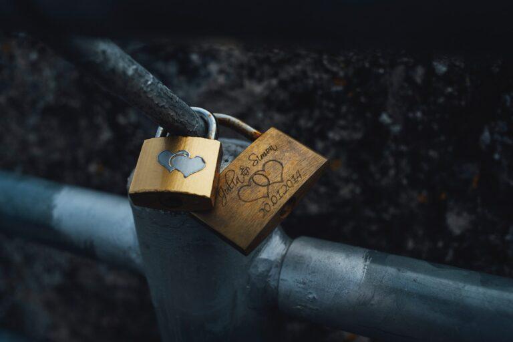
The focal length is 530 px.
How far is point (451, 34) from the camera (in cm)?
11.8
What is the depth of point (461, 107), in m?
0.29
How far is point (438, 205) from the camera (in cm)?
31.7
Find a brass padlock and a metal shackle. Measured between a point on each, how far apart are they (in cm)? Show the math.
Brass padlock: pixel (261, 186), depth ≈ 21.1 cm
Metal shackle: pixel (206, 117), depth ≈ 21.6 cm
Offset in the image plane ≈ 3.6 cm
Depth offset = 21.6 - 21.1 = 0.5 cm
Distance = √(offset in the image plane² + depth offset²) = √(3.6² + 0.5²) = 3.6 cm
